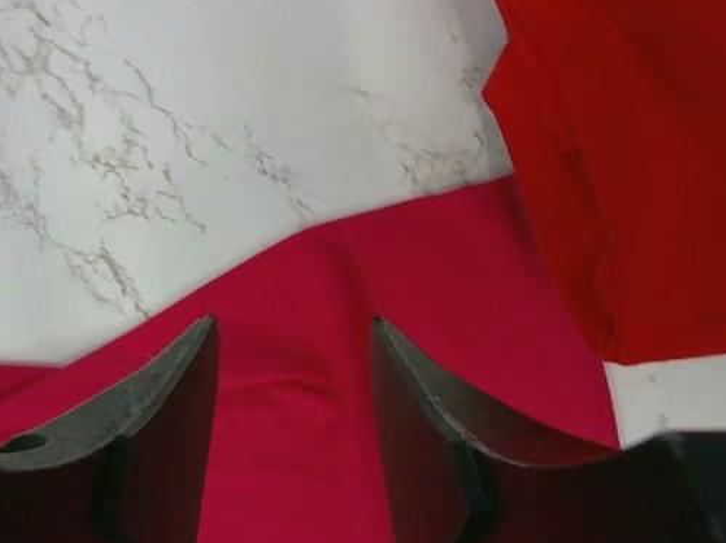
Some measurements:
1. whats the distance to the cloth near (625, 92) from the gripper fingers
[inches]
Around 4.8 inches, I'd say.
